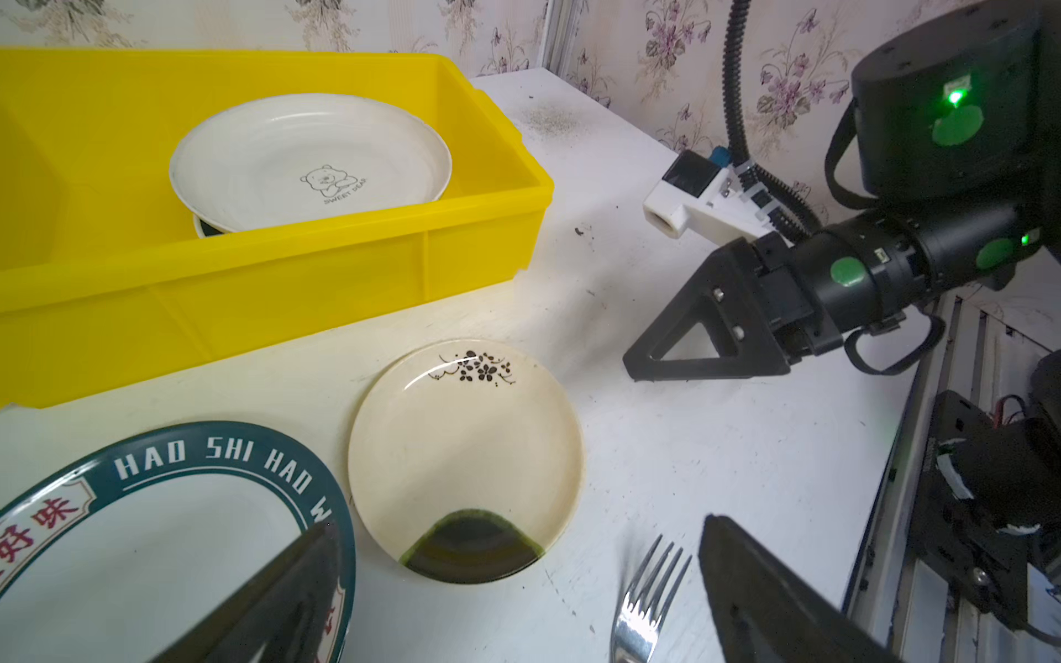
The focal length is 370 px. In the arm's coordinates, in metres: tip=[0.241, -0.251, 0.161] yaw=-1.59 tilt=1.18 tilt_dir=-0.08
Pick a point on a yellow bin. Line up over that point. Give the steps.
Yellow bin: pixel (130, 300)
Where the gripper would land: (477, 610)
Offset right in the picture ~ -0.198 m
Offset up in the picture ~ 0.117 m
Picture right, in the arm's axes = (cos(yaw), sin(yaw)) = (cos(-1.59), sin(-1.59)) = (-0.019, -1.000)
Picture up, in the arm's axes = (-sin(yaw), cos(yaw)) = (1.000, -0.019)
Move = offset right * picture right + offset up * picture up = -0.198 * (-0.019, -1.000) + 0.117 * (1.000, -0.019) = (0.121, 0.196) m
New position = tip + move = (0.241, -0.251) + (0.121, 0.196) = (0.362, -0.055) m
Distance to move = sqrt(0.121**2 + 0.196**2) = 0.230 m
Lined up before moving (within 0.02 m)? 0.230 >= 0.02, so no
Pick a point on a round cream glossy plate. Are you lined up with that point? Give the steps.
Round cream glossy plate: pixel (466, 438)
Where the gripper would land: (477, 610)
Offset right in the picture ~ -0.016 m
Offset up in the picture ~ 0.092 m
Picture right, in the arm's axes = (cos(yaw), sin(yaw)) = (cos(-1.59), sin(-1.59)) = (-0.019, -1.000)
Picture up, in the arm's axes = (-sin(yaw), cos(yaw)) = (1.000, -0.019)
Move = offset right * picture right + offset up * picture up = -0.016 * (-0.019, -1.000) + 0.092 * (1.000, -0.019) = (0.092, 0.014) m
New position = tip + move = (0.241, -0.251) + (0.092, 0.014) = (0.333, -0.237) m
Distance to move = sqrt(0.092**2 + 0.014**2) = 0.093 m
Lined up (within 0.02 m)? 0.093 >= 0.02, so no
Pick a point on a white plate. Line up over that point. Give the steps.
White plate: pixel (296, 157)
Where the gripper would land: (477, 610)
Offset right in the picture ~ -0.186 m
Offset up in the picture ~ 0.296 m
Picture right, in the arm's axes = (cos(yaw), sin(yaw)) = (cos(-1.59), sin(-1.59)) = (-0.019, -1.000)
Picture up, in the arm's axes = (-sin(yaw), cos(yaw)) = (1.000, -0.019)
Move = offset right * picture right + offset up * picture up = -0.186 * (-0.019, -1.000) + 0.296 * (1.000, -0.019) = (0.300, 0.180) m
New position = tip + move = (0.241, -0.251) + (0.300, 0.180) = (0.541, -0.071) m
Distance to move = sqrt(0.300**2 + 0.180**2) = 0.350 m
Lined up before moving (within 0.02 m)? 0.350 >= 0.02, so no
